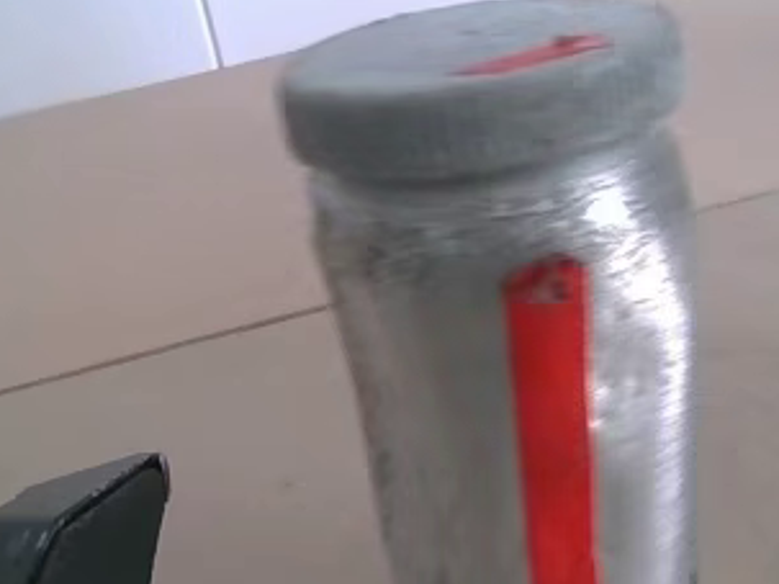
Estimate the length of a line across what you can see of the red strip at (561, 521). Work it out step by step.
Physical size ~ 1.0 cm
Edge pixels: (526, 523), (596, 520)
Size in the image = sqrt((596 - 526)**2 + (523 - 520)**2) = 70 px
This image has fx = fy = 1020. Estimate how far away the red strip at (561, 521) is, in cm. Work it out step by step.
Depth = focal length * physical size / size in the image = 1020 * 1.0 / 70 = 14.6 cm
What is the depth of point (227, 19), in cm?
65.6
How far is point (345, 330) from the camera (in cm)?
14.2
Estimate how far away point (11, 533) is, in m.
0.076
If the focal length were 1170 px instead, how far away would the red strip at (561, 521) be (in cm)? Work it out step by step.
Depth = focal length * physical size / size in the image = 1170 * 1.0 / 70 = 16.7 cm
